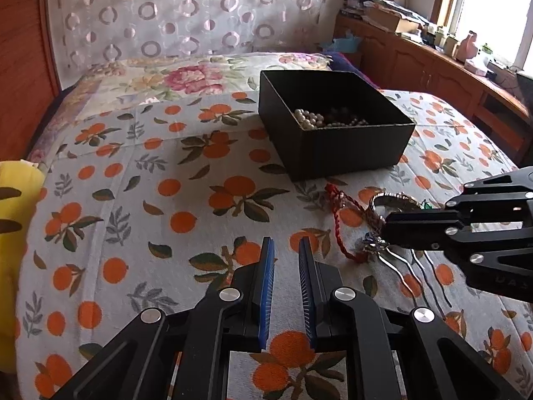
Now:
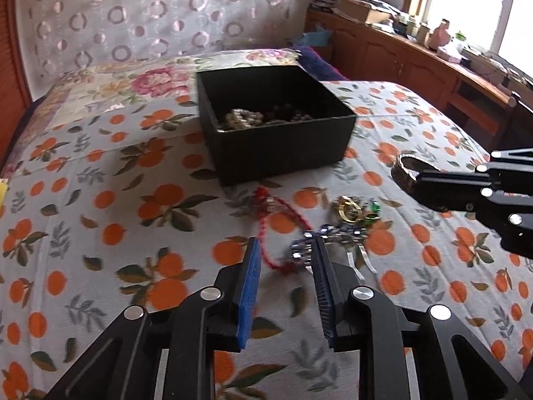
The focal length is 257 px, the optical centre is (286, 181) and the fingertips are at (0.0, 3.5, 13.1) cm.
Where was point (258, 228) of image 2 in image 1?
[333, 221]
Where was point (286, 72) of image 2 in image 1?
[341, 77]
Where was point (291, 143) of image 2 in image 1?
[356, 145]
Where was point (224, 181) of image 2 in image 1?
[294, 177]
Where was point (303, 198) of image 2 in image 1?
[367, 196]
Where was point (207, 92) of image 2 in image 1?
[277, 90]
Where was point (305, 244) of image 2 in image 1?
[376, 237]
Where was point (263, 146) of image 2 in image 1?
[333, 146]
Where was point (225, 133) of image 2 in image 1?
[305, 131]
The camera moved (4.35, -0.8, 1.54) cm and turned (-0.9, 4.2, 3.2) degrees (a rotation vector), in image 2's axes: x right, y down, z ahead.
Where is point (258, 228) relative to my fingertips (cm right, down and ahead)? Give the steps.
Same point in image 1: (333, 221)
Lens distortion: small
With the camera's turn undone = (333, 221) rotated by (0.9, -4.2, -3.2) degrees = (316, 214)
Disparity in x = 316 − 258 = 58 px
Pixels from centre = 316 − 286 = 30 px
Depth = (focal length × move right − pixels from centre × move ahead) / disparity = (257 × 4.35 − 30 × 1.54) / 58 = (1117.95 − 46.2) / 58 = 1071.75 / 58 = 18.5 cm
Right of the camera ≈ -2.1 cm
Down from the camera ≈ 3.5 cm
From the fingertips = (right, down, depth) − fingertips = (-2.1, 3.5, 18.5) − (0.0, 3.5, 13.1) = (-2.1, 0.0, 5.4) cm
Between the fingers? no
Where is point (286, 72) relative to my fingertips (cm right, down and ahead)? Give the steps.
Same point in image 1: (341, 77)
Lens distortion: too large to triangulate
Depth by eye ≈ 29.4 cm
Right of the camera ≈ -0.1 cm
Down from the camera ≈ -13.2 cm
From the fingertips = (right, down, depth) − fingertips = (-0.1, -13.2, 29.4) − (0.0, 3.5, 13.1) = (-0.1, -16.7, 16.3) cm
Between the fingers? no
